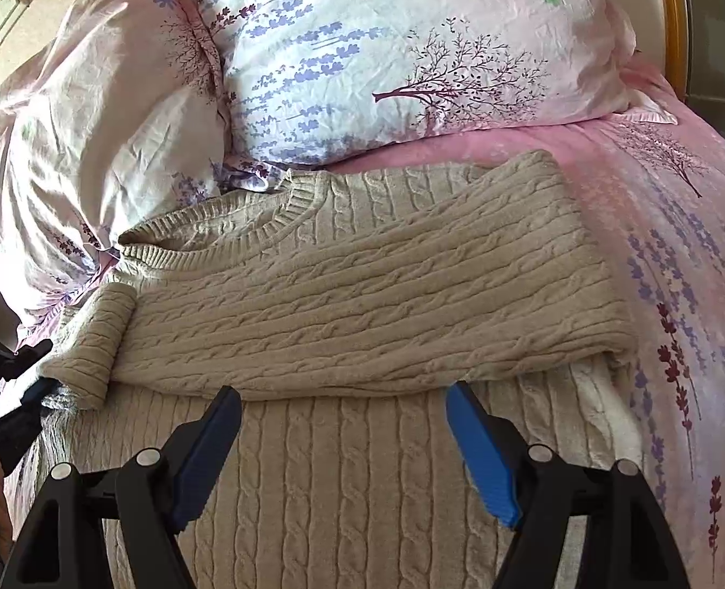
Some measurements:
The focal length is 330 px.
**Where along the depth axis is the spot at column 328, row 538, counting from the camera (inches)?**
4.4 inches.

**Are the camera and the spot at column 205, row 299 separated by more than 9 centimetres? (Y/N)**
Y.

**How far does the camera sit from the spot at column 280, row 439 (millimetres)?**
147 millimetres.

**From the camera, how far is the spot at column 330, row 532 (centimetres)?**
11.4 centimetres.

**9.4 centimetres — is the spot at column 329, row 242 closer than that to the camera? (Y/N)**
N.

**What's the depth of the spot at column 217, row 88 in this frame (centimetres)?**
23.6 centimetres.

